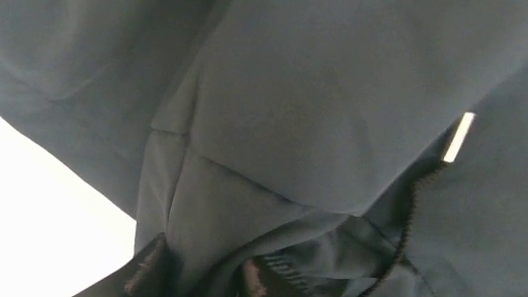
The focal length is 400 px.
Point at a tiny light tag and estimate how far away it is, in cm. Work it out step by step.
Pixel: (457, 137)
Edges: (446, 163), (469, 113)
Span in pixels = √((469 - 446)² + (163 - 113)²) = 55 px
Physical span ≈ 2.2 cm
Depth = focal length · physical span / span in pixels = 400 · 2.2 / 55 = 16.0 cm
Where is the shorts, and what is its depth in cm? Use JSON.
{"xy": [298, 99], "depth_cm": 12.3}
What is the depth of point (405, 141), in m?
0.136
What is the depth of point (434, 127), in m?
0.139
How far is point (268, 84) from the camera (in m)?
0.123
